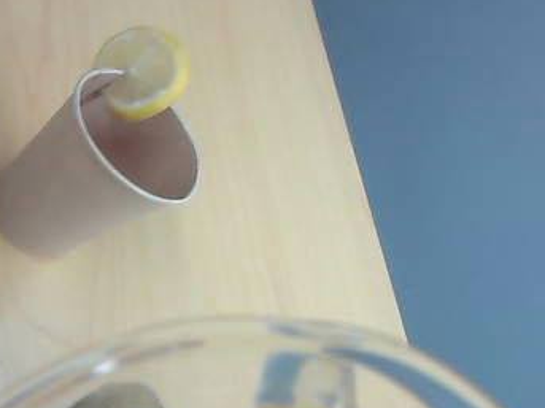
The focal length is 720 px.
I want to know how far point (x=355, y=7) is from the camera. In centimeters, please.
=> 239.7 cm.
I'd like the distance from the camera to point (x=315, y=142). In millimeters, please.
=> 734 mm.
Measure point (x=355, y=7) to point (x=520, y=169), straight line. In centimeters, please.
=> 87.7 cm.
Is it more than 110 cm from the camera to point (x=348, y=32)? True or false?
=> True.
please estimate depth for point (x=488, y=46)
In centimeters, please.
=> 198.5 cm.
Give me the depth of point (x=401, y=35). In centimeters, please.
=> 222.0 cm.
